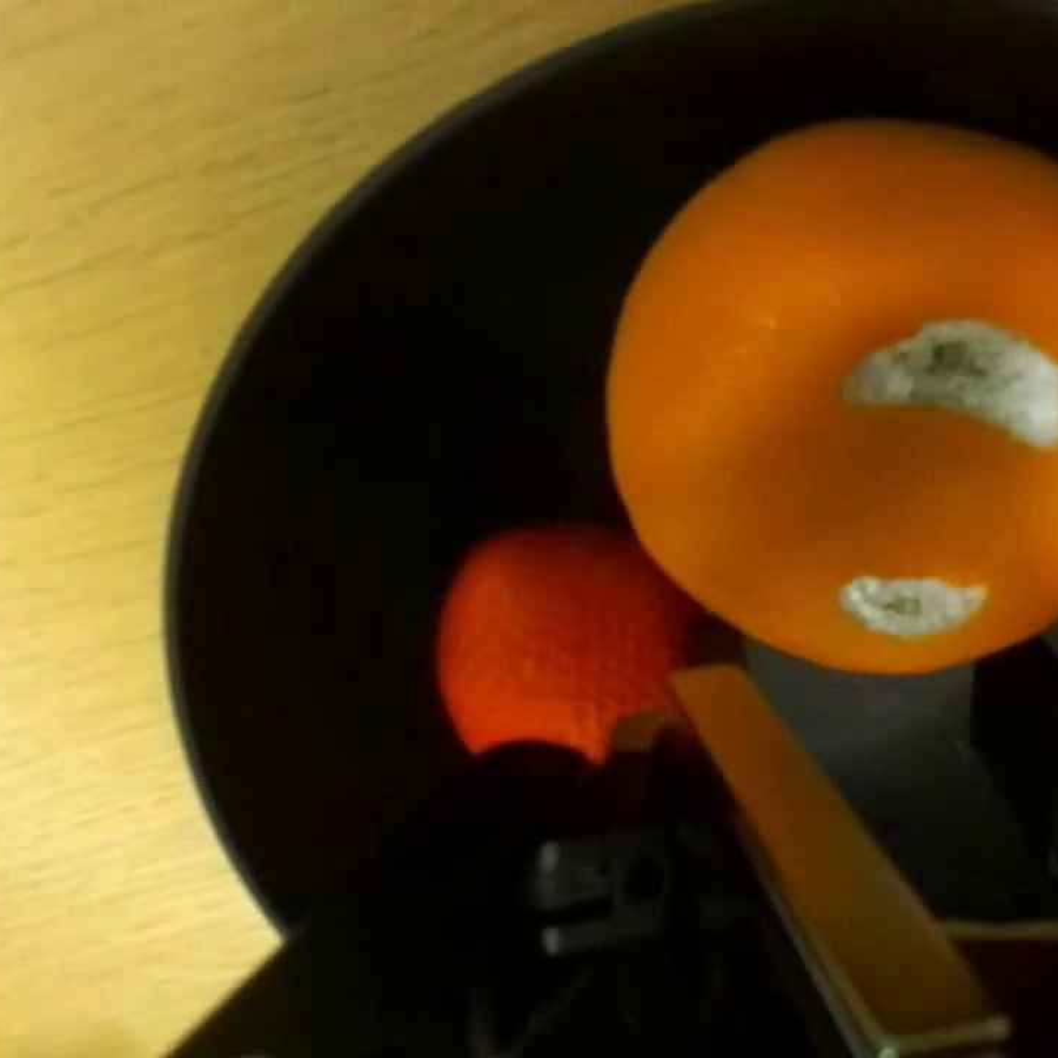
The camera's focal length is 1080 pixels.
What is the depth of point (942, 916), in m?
0.20
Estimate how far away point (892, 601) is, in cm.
12.8
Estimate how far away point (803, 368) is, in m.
0.12
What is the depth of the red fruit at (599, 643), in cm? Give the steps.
True span ≈ 4.1 cm
Opposite edges: (438, 632), (689, 650)
Span in the image = √((689 - 438)² + (650 - 632)²) = 252 px
Depth = focal length · true span / span in the image = 1080 · 4.1 / 252 = 17.6 cm
